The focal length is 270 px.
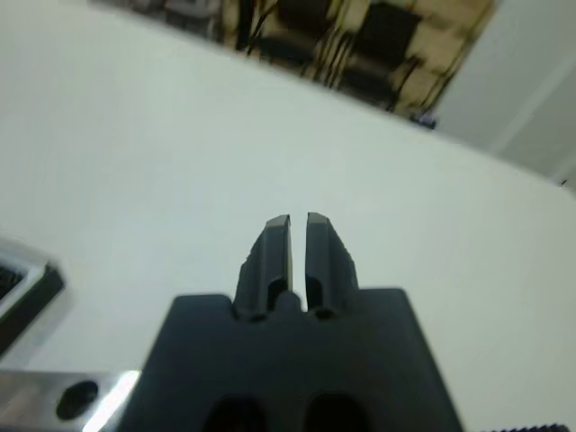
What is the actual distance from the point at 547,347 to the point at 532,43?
2.819m

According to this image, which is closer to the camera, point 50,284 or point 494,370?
point 50,284

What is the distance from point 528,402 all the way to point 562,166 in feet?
10.375

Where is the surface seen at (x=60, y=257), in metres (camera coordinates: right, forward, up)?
(-0.157, 0.175, -0.018)

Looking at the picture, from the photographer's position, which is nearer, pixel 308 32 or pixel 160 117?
pixel 160 117

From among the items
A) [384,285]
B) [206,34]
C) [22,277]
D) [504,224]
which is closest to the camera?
[22,277]

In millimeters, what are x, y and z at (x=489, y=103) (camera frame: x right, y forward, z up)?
(1677, 2309, 1119)

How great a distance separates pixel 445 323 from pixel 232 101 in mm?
408

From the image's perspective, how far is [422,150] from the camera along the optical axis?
49.8 cm

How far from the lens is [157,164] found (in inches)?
10.56

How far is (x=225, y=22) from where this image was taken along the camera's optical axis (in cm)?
243.8

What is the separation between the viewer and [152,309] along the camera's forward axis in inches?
6.70

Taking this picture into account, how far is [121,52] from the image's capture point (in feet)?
1.400

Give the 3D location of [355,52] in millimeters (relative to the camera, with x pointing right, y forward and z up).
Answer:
(516, 2368, 1587)

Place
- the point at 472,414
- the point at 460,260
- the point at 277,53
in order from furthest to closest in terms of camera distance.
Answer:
the point at 277,53, the point at 460,260, the point at 472,414

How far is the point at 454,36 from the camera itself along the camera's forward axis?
218.5 cm

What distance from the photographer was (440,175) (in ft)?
1.458

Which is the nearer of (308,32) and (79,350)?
(79,350)

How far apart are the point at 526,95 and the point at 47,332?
10.231 ft

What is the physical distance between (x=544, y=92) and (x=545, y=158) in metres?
0.591

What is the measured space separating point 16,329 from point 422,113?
9.961ft

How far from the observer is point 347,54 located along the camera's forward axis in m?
2.385

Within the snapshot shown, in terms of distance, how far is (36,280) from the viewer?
0.142 m
